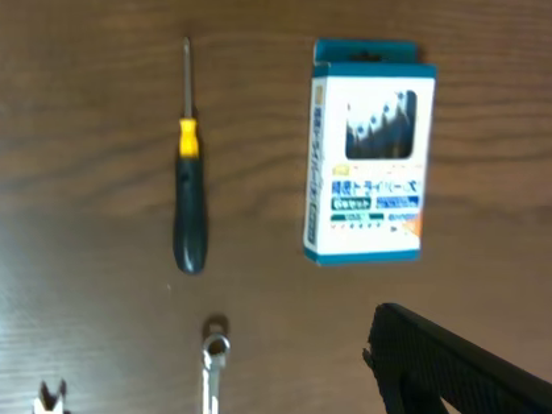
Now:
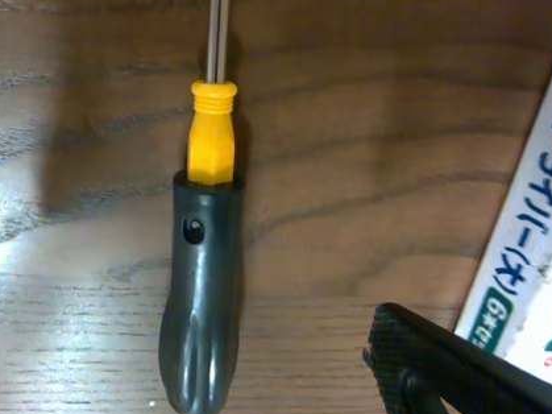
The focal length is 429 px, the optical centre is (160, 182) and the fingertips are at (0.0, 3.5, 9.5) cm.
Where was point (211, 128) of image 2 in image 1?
[189, 137]
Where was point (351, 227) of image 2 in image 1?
[249, 182]
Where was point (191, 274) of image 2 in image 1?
[185, 196]
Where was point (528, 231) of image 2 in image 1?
[314, 173]
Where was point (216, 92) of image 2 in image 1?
[190, 123]
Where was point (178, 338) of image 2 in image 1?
[181, 230]
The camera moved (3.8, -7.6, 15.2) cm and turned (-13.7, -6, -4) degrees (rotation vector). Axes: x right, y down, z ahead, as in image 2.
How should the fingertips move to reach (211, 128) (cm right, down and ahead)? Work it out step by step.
In image 1: (189, 137)
Lens distortion: small
With the camera's turn undone = (189, 137) rotated by (13.7, 6, 4) degrees = (245, 31)
Disparity in y = 31 - 128 = -97 px
Pixels from centre = 31 - 182 = -151 px
Depth = (focal length * move down - pixels from centre * move ahead) / disparity = (429 * (-7.6) - (-151) * 15.2) / (-97) = (-3260.4 - (-2295.2)) / (-97) = -965.2 / (-97) = 10.0 cm
Right of the camera = (x - centre x) * depth / focal length = (211 - 160) * 10.0 / 429 = 1.2 cm
Down from the camera = (y - centre y) * depth / focal length = (128 - 182) * 10.0 / 429 = -1.3 cm
Offset = (right, down, depth) - fingertips = (1.2, -1.3, 10.0) - (0.0, 3.5, 9.5) = (1.2, -4.8, 0.5) cm
Between the fingers? no
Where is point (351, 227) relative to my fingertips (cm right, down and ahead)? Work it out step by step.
In image 1: (249, 182)
Lens distortion: small
With the camera's turn undone = (249, 182) rotated by (13.7, 6, 4) degrees = (304, 84)
Disparity in y = 84 - 227 = -143 px
Pixels from centre = 84 - 182 = -98 px
Depth = (focal length * move down - pixels from centre * move ahead) / disparity = (429 * (-7.6) - (-98) * 15.2) / (-143) = (-3260.4 - (-1489.6)) / (-143) = -1770.8 / (-143) = 12.4 cm
Right of the camera = (x - centre x) * depth / focal length = (351 - 160) * 12.4 / 429 = 5.5 cm
Down from the camera = (y - centre y) * depth / focal length = (227 - 182) * 12.4 / 429 = 1.3 cm
Offset = (right, down, depth) - fingertips = (5.5, 1.3, 12.4) - (0.0, 3.5, 9.5) = (5.5, -2.2, 2.9) cm
Between the fingers? no
